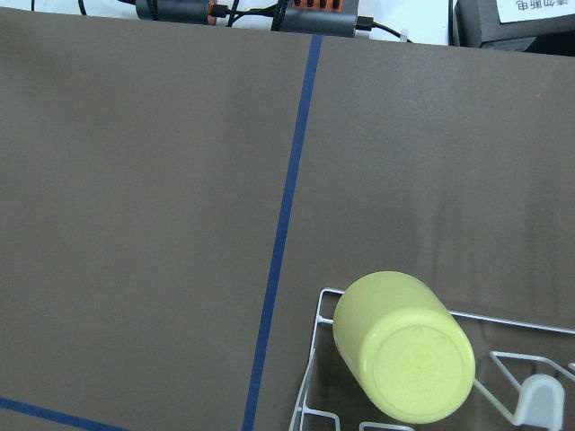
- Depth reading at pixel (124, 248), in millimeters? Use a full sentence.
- The z-distance from the camera to pixel (124, 248) is 403 mm.
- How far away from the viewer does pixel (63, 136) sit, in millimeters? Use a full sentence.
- In camera coordinates, pixel (63, 136) has a depth of 424 mm.
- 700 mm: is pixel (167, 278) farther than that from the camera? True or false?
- False
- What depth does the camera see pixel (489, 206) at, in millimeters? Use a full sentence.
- Looking through the camera, pixel (489, 206) is about 359 mm away.
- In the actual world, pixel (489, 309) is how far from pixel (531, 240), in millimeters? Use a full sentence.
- distance from pixel (489, 309) to pixel (531, 240) is roughly 69 mm
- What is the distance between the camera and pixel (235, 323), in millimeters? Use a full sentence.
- The estimated depth of pixel (235, 323) from the camera is 381 mm.
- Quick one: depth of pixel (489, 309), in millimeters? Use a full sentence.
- The camera's distance to pixel (489, 309) comes out to 351 mm.
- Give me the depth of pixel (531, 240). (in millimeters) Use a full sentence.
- The range from the camera to pixel (531, 240) is 352 mm.
